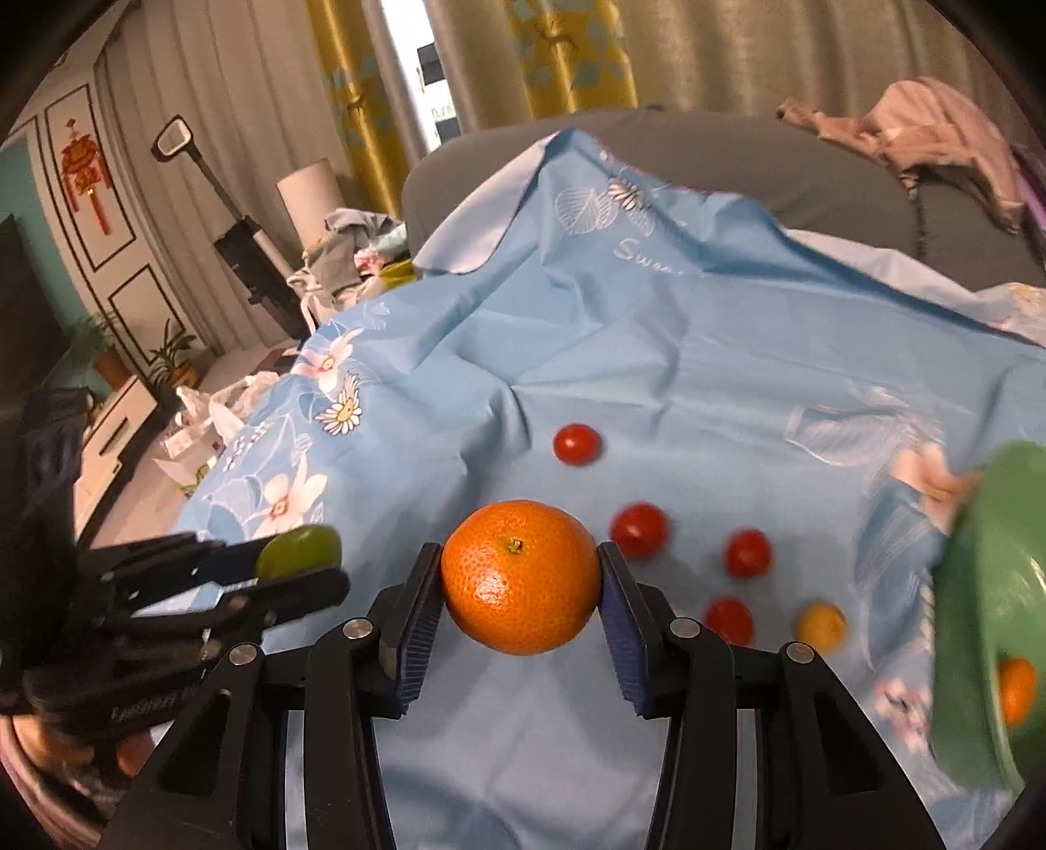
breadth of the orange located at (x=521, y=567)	0.041 m
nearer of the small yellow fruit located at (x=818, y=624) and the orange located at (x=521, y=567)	The orange
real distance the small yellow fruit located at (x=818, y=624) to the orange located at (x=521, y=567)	0.153 m
